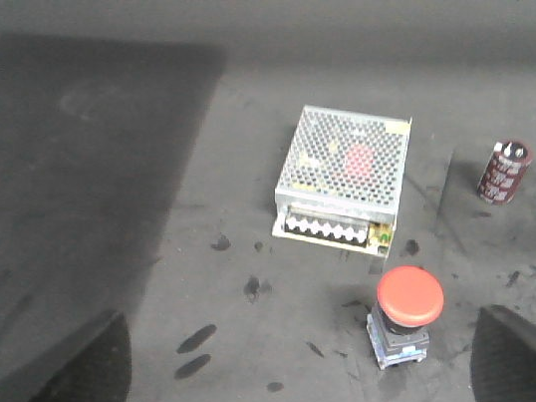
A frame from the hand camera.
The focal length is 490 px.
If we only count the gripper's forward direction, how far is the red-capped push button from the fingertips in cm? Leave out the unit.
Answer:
15.4
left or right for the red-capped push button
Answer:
right
